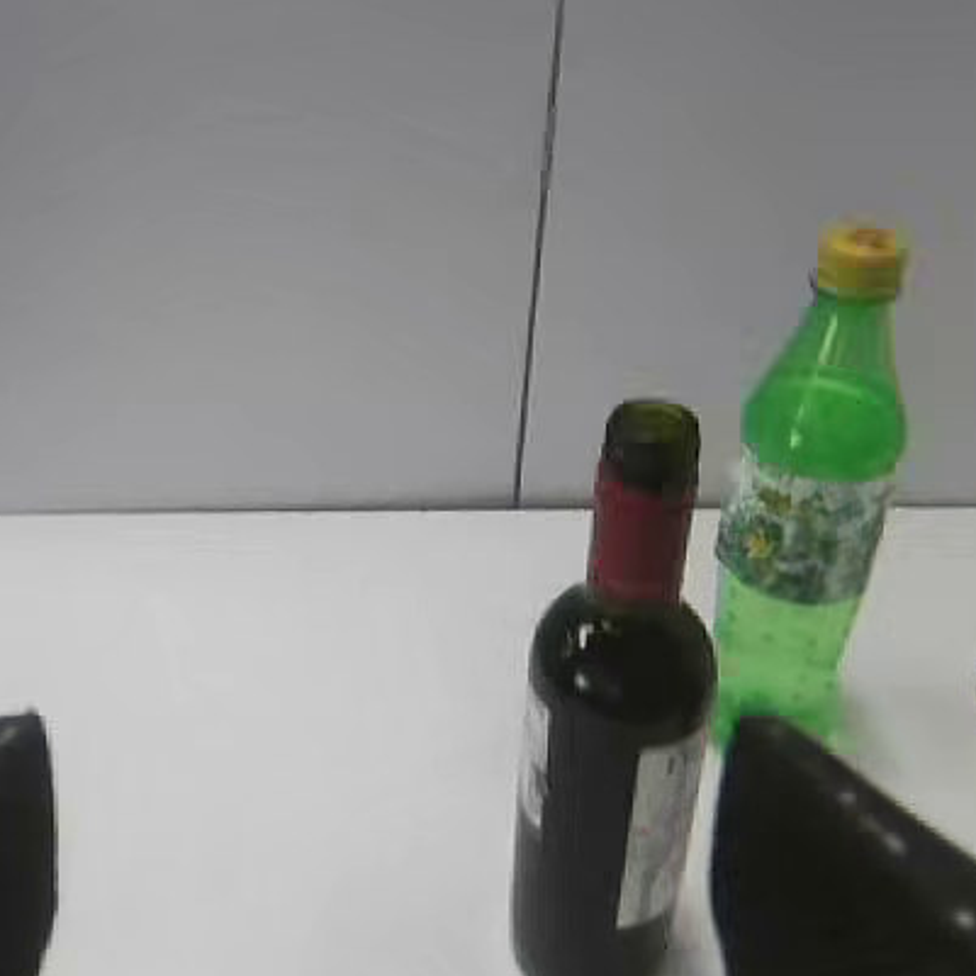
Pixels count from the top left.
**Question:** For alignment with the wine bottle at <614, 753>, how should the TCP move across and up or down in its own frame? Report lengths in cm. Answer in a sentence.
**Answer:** Aligning the claw with the wine bottle at <614, 753> in gripper coordinates takes 7.5 centimeters to the right and 13.3 centimeters down.

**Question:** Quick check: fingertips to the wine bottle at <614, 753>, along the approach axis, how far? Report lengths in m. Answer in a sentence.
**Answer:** The along-axis distance from the fingertips to the wine bottle at <614, 753> works out to 0.213 meters.

